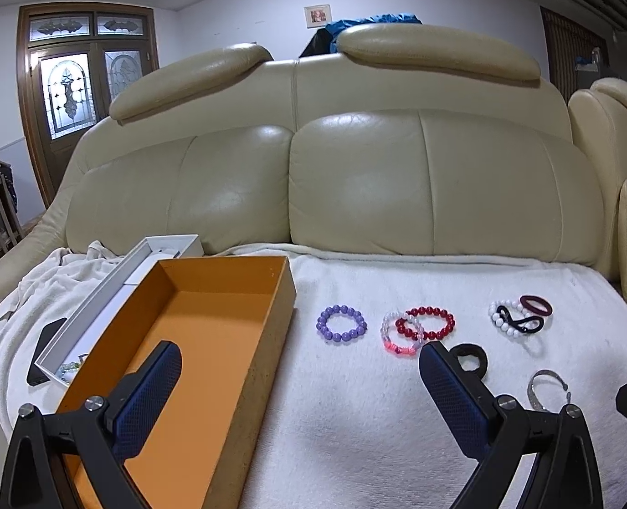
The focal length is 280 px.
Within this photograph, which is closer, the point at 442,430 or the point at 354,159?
the point at 442,430

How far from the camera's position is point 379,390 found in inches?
9.13

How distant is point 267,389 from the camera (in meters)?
0.236

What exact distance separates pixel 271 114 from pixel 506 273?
0.566m

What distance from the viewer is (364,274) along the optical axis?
399 mm

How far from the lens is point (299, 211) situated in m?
0.487

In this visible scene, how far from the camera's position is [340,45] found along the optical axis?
0.524m

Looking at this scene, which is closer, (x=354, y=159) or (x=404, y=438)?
(x=404, y=438)

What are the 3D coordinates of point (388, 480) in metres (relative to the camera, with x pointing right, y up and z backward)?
(0.061, -0.174, -0.159)

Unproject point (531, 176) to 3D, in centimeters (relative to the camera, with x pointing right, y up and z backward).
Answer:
(38.8, 14.1, -37.1)

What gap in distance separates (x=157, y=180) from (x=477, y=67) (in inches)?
30.21

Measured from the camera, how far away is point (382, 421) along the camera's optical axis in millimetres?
205

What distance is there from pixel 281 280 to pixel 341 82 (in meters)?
0.485

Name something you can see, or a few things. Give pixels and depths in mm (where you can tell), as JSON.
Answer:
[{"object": "white box", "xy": [117, 287], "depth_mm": 404}, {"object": "orange box", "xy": [208, 315], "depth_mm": 337}, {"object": "purple bracelet", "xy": [322, 324]}, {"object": "dark phone", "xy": [40, 344]}]

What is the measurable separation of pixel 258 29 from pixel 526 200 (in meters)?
4.200

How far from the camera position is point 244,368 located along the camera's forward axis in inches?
10.52

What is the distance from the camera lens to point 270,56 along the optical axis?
61.9 cm

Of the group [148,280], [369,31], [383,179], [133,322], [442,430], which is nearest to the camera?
[442,430]
